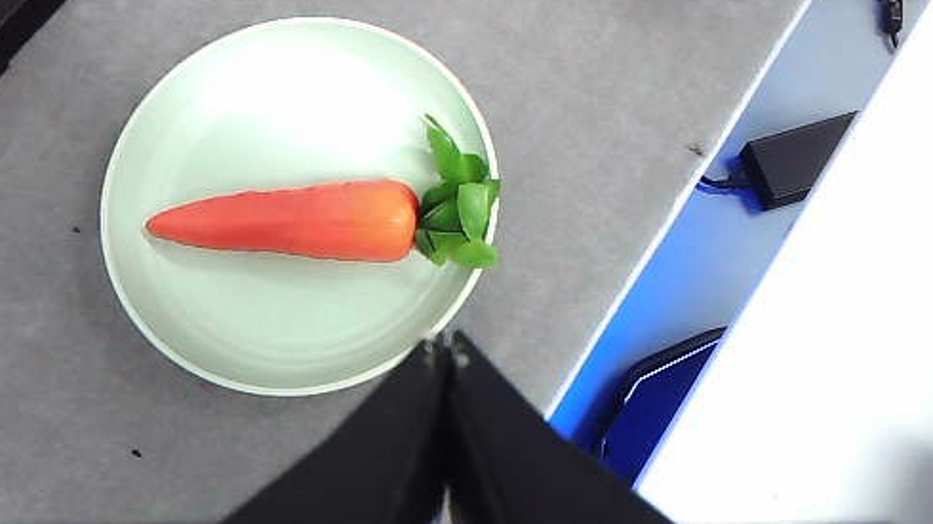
> I need the length of the carrot at (x=347, y=221). No need to be exact.
139 millimeters.
> How wide must the gripper open to fit around the carrot at (x=347, y=221)? No need to be exact.
32 millimeters.
> Checking: how far is the green plate at (x=284, y=103) from my camera right now? No need to be exact.
476 millimeters.
